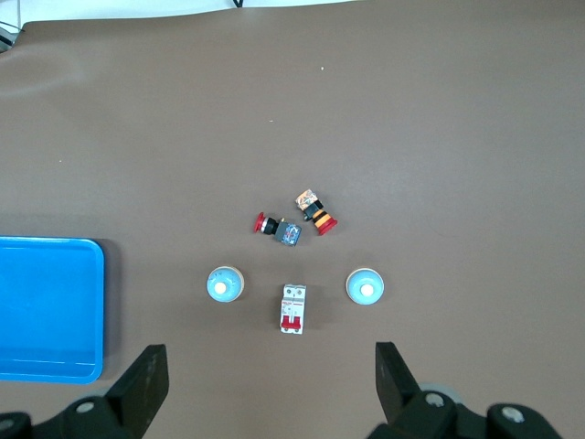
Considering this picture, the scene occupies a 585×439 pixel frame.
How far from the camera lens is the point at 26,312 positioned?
0.665 m

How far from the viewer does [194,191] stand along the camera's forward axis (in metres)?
0.640

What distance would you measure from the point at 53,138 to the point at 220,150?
0.323 m

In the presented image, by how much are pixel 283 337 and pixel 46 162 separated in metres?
0.552

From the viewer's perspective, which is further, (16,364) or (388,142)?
(16,364)

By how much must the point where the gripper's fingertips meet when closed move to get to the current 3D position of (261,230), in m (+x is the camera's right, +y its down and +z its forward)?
(-0.045, -0.043, 0.441)

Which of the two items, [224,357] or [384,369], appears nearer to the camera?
[384,369]

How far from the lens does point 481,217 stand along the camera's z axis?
23.70 inches

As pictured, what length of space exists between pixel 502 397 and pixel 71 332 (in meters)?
0.786

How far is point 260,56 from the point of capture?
0.626m

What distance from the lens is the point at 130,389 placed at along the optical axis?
0.115m

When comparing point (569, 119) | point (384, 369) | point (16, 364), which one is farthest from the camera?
point (16, 364)

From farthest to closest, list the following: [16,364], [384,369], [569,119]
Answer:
[16,364] > [569,119] > [384,369]

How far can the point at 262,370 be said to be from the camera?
2.092ft

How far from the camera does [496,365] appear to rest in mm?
604

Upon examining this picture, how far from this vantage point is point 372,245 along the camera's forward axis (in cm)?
61.8

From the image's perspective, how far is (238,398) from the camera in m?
0.642

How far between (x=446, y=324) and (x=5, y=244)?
0.824m

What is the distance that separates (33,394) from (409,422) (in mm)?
836

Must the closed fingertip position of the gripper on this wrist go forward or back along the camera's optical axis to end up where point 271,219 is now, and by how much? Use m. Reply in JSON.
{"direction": "forward", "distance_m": 0.437}

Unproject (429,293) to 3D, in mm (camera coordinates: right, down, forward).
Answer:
(233, 125, 611)

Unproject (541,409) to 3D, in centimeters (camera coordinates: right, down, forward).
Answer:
(42.2, 32.2, 59.9)

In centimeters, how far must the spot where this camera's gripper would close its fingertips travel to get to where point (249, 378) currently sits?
53.2

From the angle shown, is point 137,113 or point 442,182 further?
point 137,113

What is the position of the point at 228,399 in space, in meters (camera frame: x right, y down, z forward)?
(-0.122, 0.326, 0.644)

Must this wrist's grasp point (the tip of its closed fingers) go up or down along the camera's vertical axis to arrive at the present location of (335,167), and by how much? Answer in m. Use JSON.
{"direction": "up", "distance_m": 0.153}

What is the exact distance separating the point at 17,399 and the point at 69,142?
1.653ft
